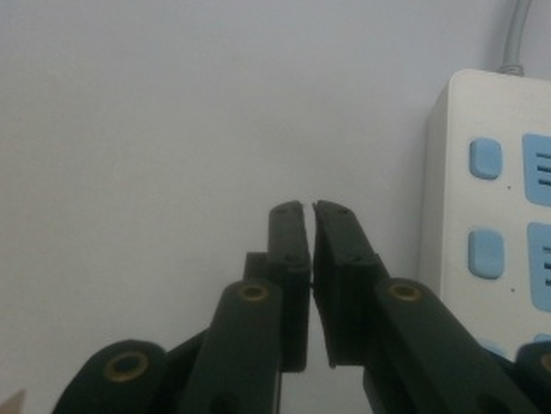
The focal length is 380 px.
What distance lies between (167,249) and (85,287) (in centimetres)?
3.9

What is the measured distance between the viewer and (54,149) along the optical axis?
0.192 metres

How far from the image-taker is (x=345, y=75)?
210 millimetres

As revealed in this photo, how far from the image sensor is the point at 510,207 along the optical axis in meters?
0.146

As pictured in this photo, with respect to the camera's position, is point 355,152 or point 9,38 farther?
point 9,38

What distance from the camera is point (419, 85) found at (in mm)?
207

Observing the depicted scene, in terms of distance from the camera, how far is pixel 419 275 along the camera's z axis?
0.532ft

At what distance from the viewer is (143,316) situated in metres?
0.159

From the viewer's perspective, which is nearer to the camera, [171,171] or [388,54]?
[171,171]

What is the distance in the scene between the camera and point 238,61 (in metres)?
0.215

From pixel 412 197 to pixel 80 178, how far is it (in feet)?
0.536

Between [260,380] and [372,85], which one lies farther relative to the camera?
[372,85]

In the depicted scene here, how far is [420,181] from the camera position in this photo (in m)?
0.184

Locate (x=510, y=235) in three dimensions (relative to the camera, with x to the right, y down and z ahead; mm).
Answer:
(89, 11, 141)

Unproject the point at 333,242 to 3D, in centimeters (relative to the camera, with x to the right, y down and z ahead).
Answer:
(1.3, 0.8, 8.2)

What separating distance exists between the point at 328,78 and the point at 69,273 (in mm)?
164

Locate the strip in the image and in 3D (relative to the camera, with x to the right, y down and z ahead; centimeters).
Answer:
(543, 214), at (10.4, 0.3, 14.5)

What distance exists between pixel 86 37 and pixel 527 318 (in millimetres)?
262
